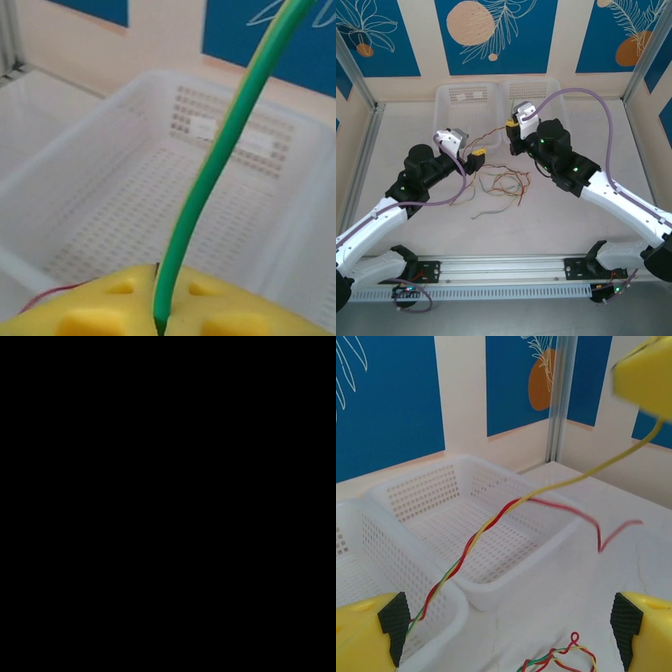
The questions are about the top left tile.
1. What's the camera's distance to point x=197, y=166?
628 mm
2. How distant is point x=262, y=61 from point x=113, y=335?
48 mm
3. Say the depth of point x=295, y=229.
429 mm
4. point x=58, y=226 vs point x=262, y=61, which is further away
Point x=58, y=226
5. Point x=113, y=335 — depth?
75 mm
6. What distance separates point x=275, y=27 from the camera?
61 mm
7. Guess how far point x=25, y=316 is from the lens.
73 mm
